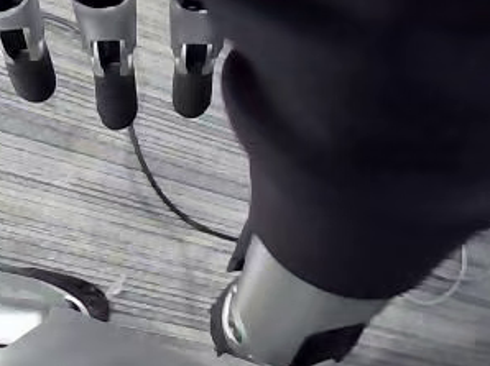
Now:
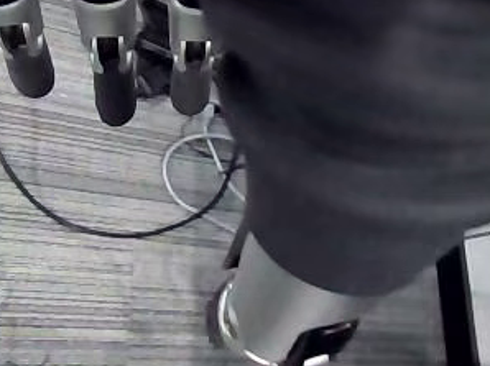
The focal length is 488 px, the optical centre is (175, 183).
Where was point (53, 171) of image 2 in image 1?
[181, 167]
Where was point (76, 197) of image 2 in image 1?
[200, 196]
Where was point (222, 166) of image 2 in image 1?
hidden
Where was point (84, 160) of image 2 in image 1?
[211, 159]
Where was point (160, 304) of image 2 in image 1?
hidden
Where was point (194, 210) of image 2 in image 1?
hidden
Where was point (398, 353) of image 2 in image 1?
out of view
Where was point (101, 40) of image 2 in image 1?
on the gripper
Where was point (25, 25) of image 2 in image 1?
on the gripper
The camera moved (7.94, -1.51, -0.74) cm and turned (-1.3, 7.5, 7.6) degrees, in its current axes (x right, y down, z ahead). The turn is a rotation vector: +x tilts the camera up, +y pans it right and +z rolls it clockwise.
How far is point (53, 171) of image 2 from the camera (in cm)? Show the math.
In image 1: (181, 167)
Lens distortion: small
Corrected for the turn = (181, 167) rotated by (1.3, -7.5, -7.6) degrees = (114, 159)
Disparity in x = 114 - 53 = 61 px
Pixels from centre = 114 - 175 = -61 px
Depth = (focal length * move right - pixels from centre * move ahead) / disparity = (488 * 7.94 - (-61) * (-0.74)) / 61 = (3874.72 - 45.14) / 61 = 3829.58 / 61 = 62.8 cm
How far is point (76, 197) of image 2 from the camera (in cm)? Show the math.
In image 1: (200, 196)
Lens distortion: small
Corrected for the turn = (200, 196) rotated by (1.3, -7.5, -7.6) degrees = (137, 186)
Disparity in x = 137 - 76 = 61 px
Pixels from centre = 137 - 175 = -38 px
Depth = (focal length * move right - pixels from centre * move ahead) / disparity = (488 * 7.94 - (-38) * (-0.74)) / 61 = (3874.72 - 28.12) / 61 = 3846.6 / 61 = 63.1 cm
